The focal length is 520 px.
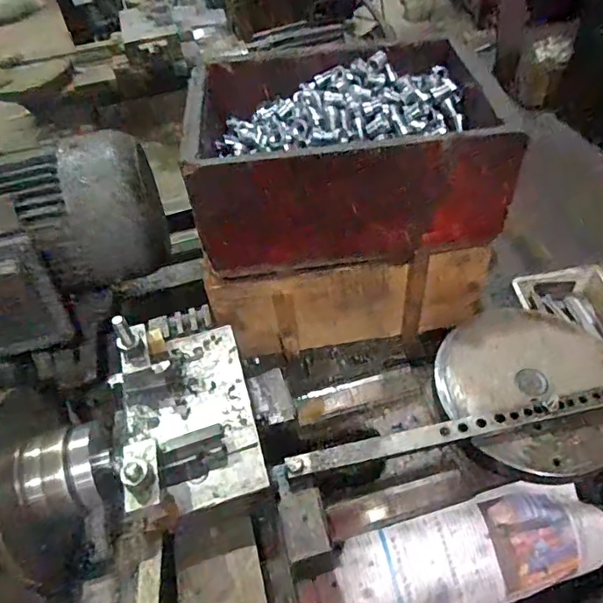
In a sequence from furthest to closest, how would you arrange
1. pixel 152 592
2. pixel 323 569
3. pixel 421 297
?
pixel 421 297, pixel 323 569, pixel 152 592

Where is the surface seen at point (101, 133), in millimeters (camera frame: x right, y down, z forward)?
(-247, -207, 645)

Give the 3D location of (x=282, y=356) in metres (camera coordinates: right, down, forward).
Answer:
(-0.027, 0.077, 0.739)

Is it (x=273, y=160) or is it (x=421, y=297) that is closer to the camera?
(x=273, y=160)

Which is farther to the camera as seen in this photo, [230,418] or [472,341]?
[472,341]

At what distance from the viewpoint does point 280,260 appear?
60.7 centimetres

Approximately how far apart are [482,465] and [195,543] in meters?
0.279

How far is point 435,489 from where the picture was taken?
486 mm

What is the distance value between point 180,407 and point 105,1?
2.540 m

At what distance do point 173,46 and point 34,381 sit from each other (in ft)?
2.573

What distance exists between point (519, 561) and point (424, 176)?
0.405 metres

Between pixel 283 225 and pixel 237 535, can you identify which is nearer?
pixel 237 535

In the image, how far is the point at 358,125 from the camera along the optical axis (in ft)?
2.003

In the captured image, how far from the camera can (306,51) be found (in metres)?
0.673

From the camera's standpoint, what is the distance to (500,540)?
0.532 meters

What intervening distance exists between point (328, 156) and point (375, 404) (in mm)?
264

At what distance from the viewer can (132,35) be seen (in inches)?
42.81

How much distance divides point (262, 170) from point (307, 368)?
0.314m

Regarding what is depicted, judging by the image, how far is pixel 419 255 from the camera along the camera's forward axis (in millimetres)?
625

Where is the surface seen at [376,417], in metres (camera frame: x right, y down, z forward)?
(0.080, 0.124, 0.559)

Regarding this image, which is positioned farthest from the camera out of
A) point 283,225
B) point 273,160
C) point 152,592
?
point 283,225

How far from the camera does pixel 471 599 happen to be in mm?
520

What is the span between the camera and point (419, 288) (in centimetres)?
66.5
